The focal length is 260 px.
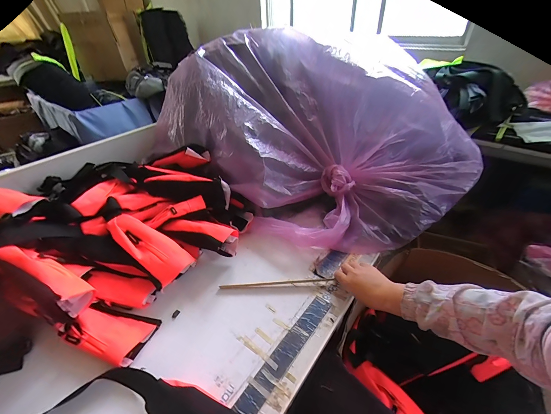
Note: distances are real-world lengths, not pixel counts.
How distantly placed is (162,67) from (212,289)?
233.1cm

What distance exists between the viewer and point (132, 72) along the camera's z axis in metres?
2.191

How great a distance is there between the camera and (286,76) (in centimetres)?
87.5

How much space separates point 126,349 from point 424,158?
86.4 cm

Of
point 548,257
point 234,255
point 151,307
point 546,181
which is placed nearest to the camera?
point 151,307

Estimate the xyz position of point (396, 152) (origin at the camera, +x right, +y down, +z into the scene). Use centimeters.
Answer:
(35.1, -15.7, 74.0)

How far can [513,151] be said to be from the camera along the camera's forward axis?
114.0 centimetres

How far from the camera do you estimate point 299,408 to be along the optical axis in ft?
1.733

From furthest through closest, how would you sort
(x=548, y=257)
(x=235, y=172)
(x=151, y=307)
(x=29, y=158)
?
(x=29, y=158) → (x=548, y=257) → (x=235, y=172) → (x=151, y=307)

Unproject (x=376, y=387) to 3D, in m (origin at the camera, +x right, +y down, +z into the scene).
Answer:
(0.288, 0.518, 0.732)

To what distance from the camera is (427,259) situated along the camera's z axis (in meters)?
0.986

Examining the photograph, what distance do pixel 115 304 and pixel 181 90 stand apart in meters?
0.696

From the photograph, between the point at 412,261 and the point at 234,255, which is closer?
the point at 234,255

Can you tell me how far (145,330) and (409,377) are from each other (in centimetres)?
77.2

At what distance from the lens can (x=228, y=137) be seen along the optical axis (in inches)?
30.57

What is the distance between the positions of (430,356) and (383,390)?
18.2 centimetres

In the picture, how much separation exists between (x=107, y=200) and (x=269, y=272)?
44.9cm

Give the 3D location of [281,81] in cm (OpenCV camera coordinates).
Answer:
(2.1, -43.1, 87.8)

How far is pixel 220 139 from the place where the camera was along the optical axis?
2.606 feet

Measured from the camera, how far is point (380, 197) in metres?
0.702

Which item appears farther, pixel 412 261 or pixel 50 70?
pixel 50 70

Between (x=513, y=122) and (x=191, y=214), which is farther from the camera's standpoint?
(x=513, y=122)

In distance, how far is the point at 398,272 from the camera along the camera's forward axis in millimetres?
1034
